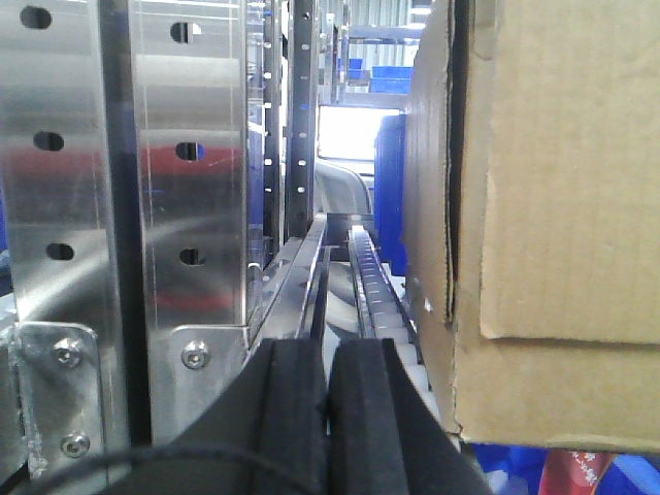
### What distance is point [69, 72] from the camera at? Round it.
About 8 inches.

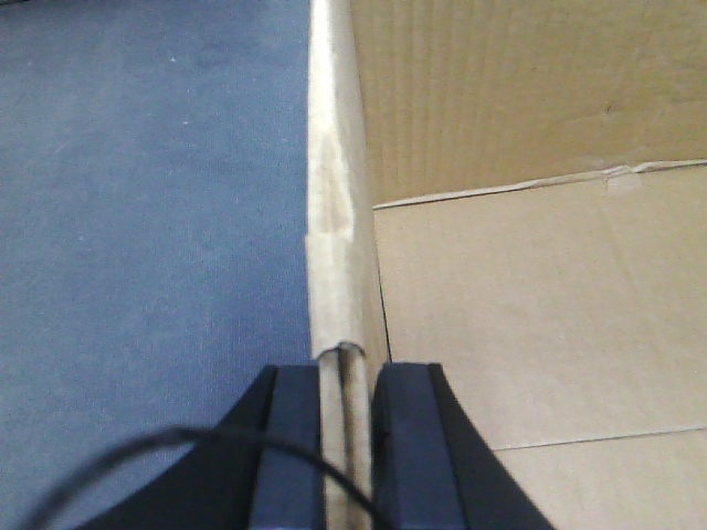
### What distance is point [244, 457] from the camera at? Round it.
About 3 inches.

